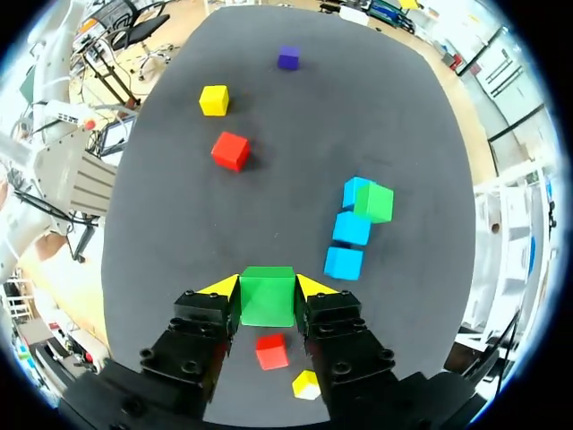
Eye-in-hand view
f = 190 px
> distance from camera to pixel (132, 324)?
Approximately 17.1 cm
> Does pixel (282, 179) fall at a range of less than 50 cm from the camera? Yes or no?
Yes
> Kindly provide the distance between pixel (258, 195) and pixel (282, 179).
Approximately 3.3 cm
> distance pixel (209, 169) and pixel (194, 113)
Approximately 9.4 cm
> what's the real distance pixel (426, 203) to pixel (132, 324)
Approximately 46.0 cm
